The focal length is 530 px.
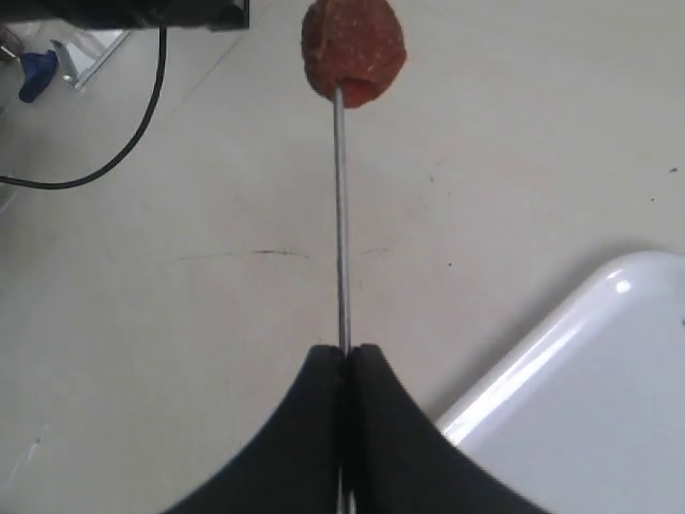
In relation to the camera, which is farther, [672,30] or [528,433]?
[672,30]

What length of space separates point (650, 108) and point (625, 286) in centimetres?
11.4

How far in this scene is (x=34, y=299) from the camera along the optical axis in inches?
26.29

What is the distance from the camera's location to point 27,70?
1.42 m

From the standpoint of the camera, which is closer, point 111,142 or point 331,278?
point 331,278

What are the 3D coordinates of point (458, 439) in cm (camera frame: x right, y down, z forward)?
(5.9, 10.2, 26.7)

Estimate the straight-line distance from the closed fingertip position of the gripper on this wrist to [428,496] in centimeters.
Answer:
5.7

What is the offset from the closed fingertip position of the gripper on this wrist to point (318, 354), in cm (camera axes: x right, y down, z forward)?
(-0.6, -0.9, -1.2)

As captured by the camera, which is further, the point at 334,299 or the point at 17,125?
the point at 17,125

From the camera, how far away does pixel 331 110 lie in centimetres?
50.3

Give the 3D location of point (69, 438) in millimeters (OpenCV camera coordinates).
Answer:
(-240, 179, 471)

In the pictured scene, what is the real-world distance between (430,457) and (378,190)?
33.6cm

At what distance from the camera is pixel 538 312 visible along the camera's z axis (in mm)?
282

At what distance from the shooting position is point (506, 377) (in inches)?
10.49

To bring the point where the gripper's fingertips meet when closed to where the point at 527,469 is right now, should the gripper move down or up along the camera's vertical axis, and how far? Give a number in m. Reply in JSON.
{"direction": "down", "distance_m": 0.074}

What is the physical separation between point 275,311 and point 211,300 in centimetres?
8.1

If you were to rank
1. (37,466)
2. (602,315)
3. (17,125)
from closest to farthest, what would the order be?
(602,315) → (37,466) → (17,125)

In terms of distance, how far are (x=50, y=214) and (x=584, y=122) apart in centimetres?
74.3

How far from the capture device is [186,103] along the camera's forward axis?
2.320 ft

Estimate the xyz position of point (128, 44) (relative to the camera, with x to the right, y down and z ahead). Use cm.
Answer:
(-40.3, -36.5, 101.4)

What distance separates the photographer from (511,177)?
33.7cm

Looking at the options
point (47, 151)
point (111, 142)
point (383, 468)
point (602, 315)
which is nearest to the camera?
point (383, 468)

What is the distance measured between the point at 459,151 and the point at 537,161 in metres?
0.06

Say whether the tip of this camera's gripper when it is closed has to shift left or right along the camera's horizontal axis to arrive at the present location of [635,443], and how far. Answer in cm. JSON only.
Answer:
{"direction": "right", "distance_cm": 12.4}

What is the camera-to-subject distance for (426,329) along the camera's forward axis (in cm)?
31.7

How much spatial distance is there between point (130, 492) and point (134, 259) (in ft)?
0.82

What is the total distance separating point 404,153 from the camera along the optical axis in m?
0.41
